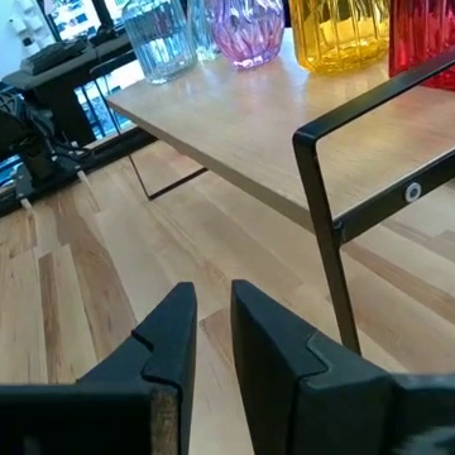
1. The red vase near <434, 24> stays put; if you carried the ribbed purple vase near <245, 19> there, would you move it right or left across the image?
Right
2. Against the red vase near <434, 24>, is the ribbed purple vase near <245, 19> farther from or nearer to the camera? Reply farther or closer.
Farther
